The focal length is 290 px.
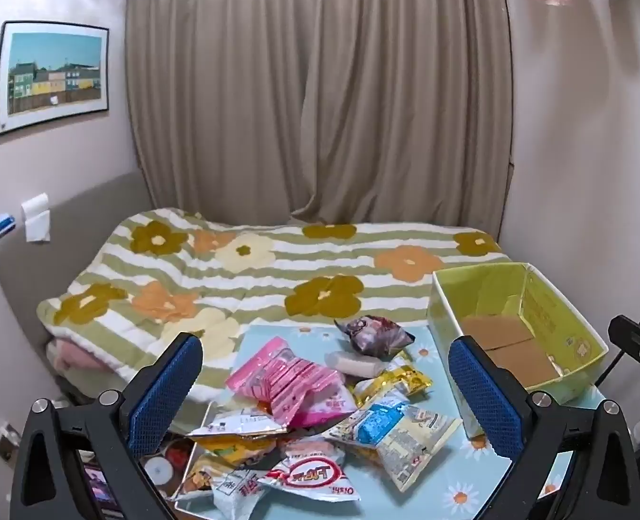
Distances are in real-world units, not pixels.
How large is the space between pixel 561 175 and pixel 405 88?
872 mm

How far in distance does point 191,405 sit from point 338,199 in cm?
125.2

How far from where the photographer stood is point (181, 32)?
3.716 feet

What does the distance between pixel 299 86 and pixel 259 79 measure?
22.0 centimetres

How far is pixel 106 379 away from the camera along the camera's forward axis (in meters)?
0.701

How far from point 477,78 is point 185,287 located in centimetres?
176.2

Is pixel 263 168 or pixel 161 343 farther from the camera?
pixel 263 168

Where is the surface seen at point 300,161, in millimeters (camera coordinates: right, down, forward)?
(-101, -503, 1430)

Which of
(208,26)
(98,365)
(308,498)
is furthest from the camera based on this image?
(208,26)

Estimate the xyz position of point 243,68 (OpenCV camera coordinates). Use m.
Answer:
(-0.413, -1.016, 1.274)

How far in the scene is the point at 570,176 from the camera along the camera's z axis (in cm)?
83.3

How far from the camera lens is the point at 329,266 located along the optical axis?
1.197 meters

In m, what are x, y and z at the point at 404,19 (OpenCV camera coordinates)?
(0.417, -1.207, 1.054)

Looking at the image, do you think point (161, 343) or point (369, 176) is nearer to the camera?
point (161, 343)

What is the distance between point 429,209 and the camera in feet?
5.306

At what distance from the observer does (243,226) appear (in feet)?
5.413

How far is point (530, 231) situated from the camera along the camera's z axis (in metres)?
1.176

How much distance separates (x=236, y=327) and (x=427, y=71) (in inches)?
57.58

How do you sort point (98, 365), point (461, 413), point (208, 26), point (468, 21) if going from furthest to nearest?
point (208, 26), point (468, 21), point (98, 365), point (461, 413)

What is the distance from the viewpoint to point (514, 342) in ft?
1.630

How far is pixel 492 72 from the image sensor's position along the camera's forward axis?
1133 mm

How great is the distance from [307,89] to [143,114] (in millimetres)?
1006

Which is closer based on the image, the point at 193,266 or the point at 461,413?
the point at 461,413
